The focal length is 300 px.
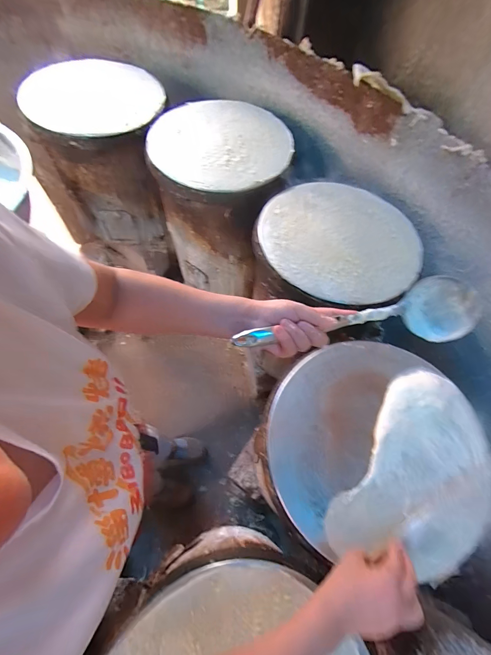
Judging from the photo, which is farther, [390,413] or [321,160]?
[321,160]

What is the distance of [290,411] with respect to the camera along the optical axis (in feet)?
1.69

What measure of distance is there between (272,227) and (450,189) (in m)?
0.44

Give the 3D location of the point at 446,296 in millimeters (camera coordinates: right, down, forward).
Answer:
(293, -43, 426)

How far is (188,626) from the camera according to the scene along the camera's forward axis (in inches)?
14.69

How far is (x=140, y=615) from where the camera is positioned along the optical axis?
0.38 meters

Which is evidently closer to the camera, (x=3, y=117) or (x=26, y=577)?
(x=26, y=577)

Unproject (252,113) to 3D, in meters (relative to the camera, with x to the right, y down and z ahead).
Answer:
(0.026, -0.621, 0.920)

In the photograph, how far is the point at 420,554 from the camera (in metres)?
0.41

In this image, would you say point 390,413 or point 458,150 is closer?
point 390,413

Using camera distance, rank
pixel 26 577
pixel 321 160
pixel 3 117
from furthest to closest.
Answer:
pixel 3 117 → pixel 321 160 → pixel 26 577

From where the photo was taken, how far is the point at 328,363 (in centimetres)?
56.1

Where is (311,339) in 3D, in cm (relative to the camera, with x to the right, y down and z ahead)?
(8.8, 1.8, 39.2)

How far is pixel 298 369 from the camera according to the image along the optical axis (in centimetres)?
56.2

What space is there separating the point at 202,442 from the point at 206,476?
13.7 cm

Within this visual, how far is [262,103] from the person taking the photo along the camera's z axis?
1033mm

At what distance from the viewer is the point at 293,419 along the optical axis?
50.8 cm

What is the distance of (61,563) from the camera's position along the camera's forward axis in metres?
0.22

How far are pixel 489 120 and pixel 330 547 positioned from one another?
1073 mm

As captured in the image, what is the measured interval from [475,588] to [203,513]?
2.865 ft

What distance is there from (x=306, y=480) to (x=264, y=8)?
153.7 centimetres

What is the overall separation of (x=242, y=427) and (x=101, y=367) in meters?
1.08

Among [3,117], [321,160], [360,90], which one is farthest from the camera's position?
[3,117]
